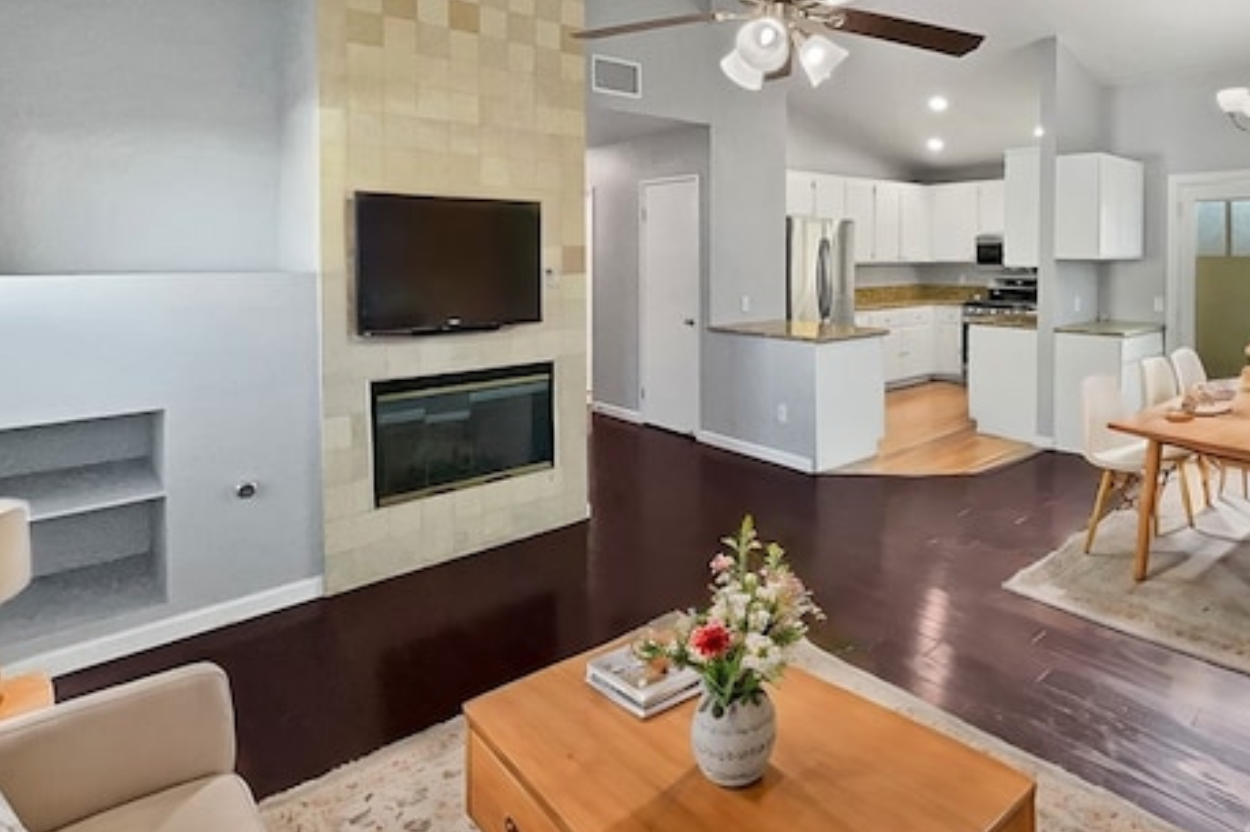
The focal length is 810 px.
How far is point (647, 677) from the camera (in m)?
1.933
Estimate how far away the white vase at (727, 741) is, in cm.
160.2
